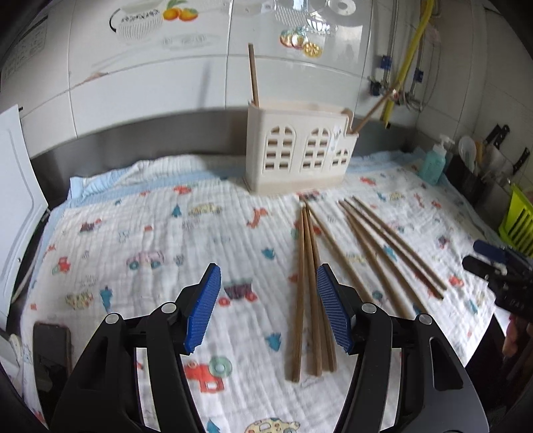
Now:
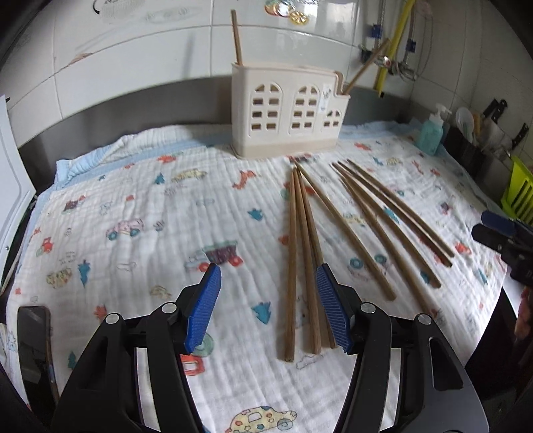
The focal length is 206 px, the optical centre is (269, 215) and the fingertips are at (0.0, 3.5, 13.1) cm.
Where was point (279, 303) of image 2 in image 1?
[288, 334]
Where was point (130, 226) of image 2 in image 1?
[150, 258]
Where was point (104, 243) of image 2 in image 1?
[125, 271]
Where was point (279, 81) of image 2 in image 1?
[294, 123]
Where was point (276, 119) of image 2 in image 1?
[289, 159]
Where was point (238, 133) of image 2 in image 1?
[252, 170]
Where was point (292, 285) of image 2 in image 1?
[299, 318]
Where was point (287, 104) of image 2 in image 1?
[300, 146]
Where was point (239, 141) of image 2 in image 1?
[252, 178]
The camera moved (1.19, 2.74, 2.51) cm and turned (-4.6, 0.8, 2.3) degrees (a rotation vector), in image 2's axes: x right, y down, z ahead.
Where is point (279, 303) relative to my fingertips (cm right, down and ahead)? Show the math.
In image 1: (288, 334)
Lens distortion: too large to triangulate
Depth ~ 15.7 cm
Right of the camera ~ 0.8 cm
Down from the camera ~ 7.2 cm
From the fingertips = (right, down, depth) - fingertips = (0.8, 7.2, 15.7) - (0.0, 3.5, 13.1) = (0.8, 3.7, 2.6) cm
Between the fingers? no
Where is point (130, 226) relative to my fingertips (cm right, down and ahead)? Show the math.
In image 1: (150, 258)
Lens distortion: too large to triangulate
Depth ~ 19.5 cm
Right of the camera ~ -15.8 cm
Down from the camera ~ 1.2 cm
From the fingertips = (right, down, depth) - fingertips = (-15.8, 1.2, 19.5) - (0.0, 3.5, 13.1) = (-15.8, -2.3, 6.4) cm
Between the fingers? no
